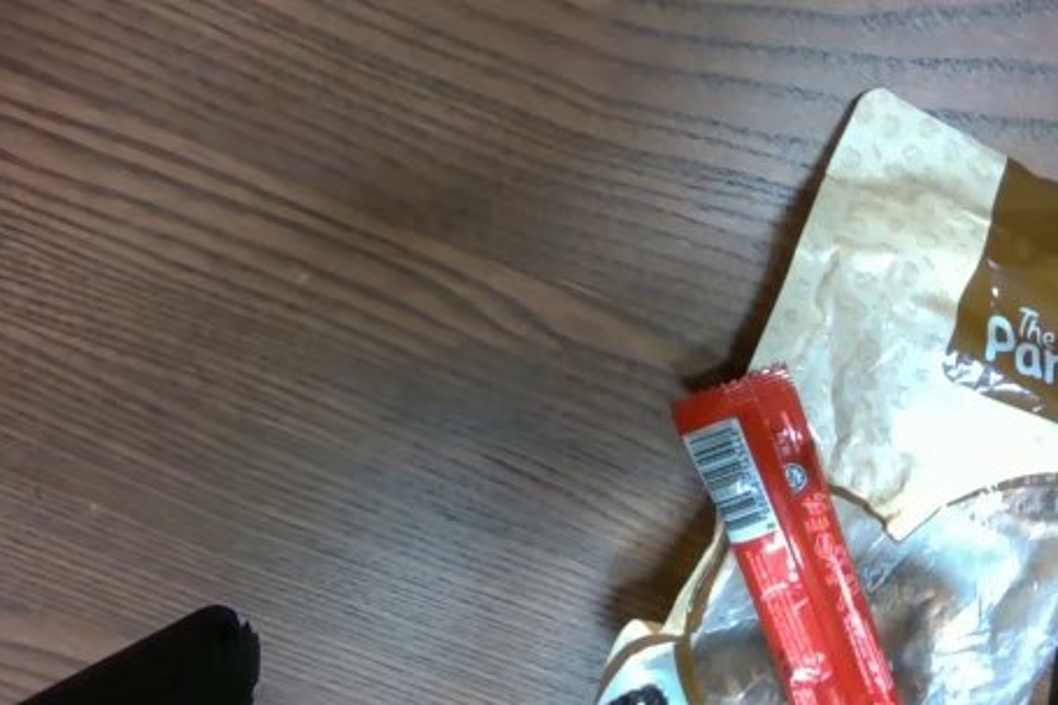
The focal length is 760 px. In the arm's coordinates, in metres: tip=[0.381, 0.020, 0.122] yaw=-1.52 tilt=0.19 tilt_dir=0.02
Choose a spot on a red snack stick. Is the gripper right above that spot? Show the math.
Red snack stick: at (742, 424)
Going straight down, the gripper lands at: (634, 384)
Offset right in the picture ≈ 0.029 m
Offset up in the picture ≈ -0.005 m
Picture right, in the arm's axes = (cos(yaw), sin(yaw)) = (cos(-1.52), sin(-1.52)) = (0.051, -0.999)
Picture up, in the arm's axes = (-sin(yaw), cos(yaw)) = (0.999, 0.051)
Move = offset right * picture right + offset up * picture up = 0.029 * (0.051, -0.999) + (-0.005) * (0.999, 0.051) = (-0.004, -0.029) m
New position = tip + move = (0.381, 0.020) + (-0.004, -0.029) = (0.377, -0.009) m
Length of the move = sqrt((-0.004)^2 + (-0.029)^2) = 0.029 m
Lined up (within 0.02 m)? 0.029 >= 0.02, so no
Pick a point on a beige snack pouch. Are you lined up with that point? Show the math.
Beige snack pouch: at (1052, 371)
Going straight down, the gripper lands at: (634, 384)
Offset right in the picture ≈ 0.108 m
Offset up in the picture ≈ 0.012 m
Picture right, in the arm's axes = (cos(yaw), sin(yaw)) = (cos(-1.52), sin(-1.52)) = (0.051, -0.999)
Picture up, in the arm's axes = (-sin(yaw), cos(yaw)) = (0.999, 0.051)
Move = offset right * picture right + offset up * picture up = 0.108 * (0.051, -0.999) + 0.012 * (0.999, 0.051) = (0.017, -0.107) m
New position = tip + move = (0.381, 0.020) + (0.017, -0.107) = (0.398, -0.087) m
Length of the move = sqrt(0.017^2 + (-0.107)^2) = 0.108 m
Lined up (within 0.02 m)? 0.108 >= 0.02, so no
